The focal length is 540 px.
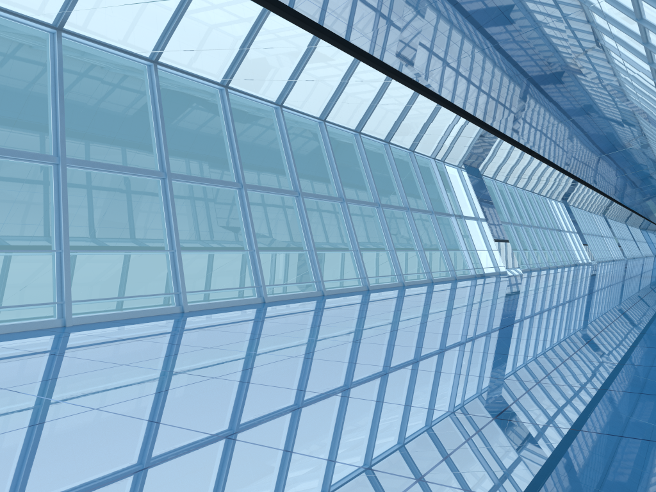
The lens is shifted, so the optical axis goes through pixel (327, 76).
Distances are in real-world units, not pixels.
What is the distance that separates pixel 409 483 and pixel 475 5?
5.78m

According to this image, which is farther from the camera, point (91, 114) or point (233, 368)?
point (91, 114)

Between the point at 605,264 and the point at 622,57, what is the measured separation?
3160 cm

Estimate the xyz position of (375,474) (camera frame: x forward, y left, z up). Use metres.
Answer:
(2.14, -0.19, -1.57)

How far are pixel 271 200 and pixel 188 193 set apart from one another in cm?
986

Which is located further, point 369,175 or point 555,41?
point 369,175

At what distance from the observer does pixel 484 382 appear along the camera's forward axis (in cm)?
365

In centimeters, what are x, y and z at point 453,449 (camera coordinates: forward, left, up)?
(240, -56, -165)

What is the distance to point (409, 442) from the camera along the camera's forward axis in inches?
98.4

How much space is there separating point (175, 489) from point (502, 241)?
21.0 meters

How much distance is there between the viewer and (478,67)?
29.5 ft

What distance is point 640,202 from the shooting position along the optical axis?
34091 mm

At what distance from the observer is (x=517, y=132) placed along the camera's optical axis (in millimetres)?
13204

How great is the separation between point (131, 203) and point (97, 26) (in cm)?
4829

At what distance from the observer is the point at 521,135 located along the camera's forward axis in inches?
533

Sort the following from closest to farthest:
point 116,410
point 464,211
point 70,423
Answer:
point 70,423, point 116,410, point 464,211

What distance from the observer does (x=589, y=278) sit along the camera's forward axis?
17784 mm

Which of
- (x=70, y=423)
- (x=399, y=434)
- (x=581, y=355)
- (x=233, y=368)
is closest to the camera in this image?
(x=399, y=434)

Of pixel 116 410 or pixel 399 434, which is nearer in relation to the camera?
pixel 399 434

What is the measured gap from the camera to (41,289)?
2044 inches

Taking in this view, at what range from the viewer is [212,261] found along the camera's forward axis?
152ft

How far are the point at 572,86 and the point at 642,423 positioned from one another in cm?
880

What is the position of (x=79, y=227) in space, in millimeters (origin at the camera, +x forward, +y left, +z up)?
(53216, 24419, -14729)
